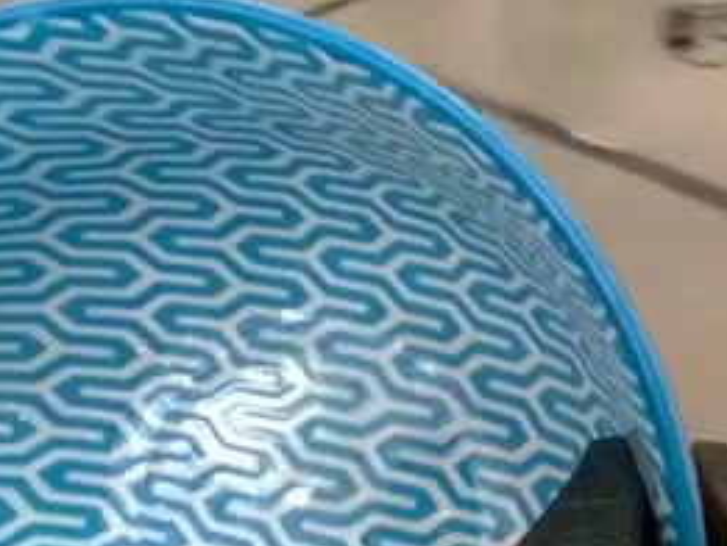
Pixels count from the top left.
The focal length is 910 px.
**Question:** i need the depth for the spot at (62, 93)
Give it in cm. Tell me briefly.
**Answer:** Depth: 14.1 cm.

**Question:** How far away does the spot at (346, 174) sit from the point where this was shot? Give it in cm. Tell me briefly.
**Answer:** 14.2 cm or so.

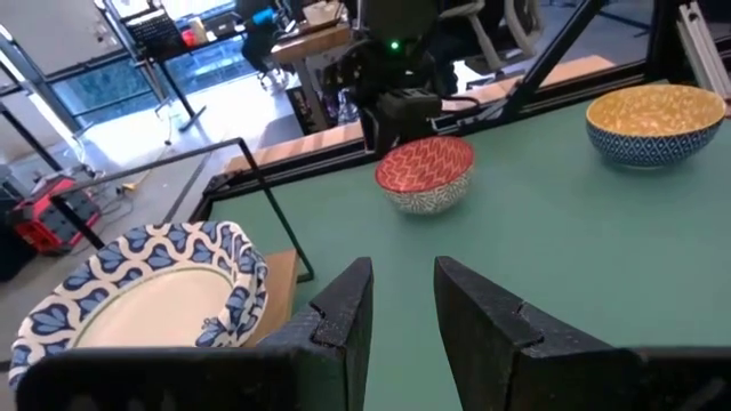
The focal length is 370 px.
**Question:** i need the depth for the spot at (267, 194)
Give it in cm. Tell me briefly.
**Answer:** Depth: 36.1 cm.

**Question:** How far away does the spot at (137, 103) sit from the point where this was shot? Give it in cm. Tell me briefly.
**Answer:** 412.3 cm or so.

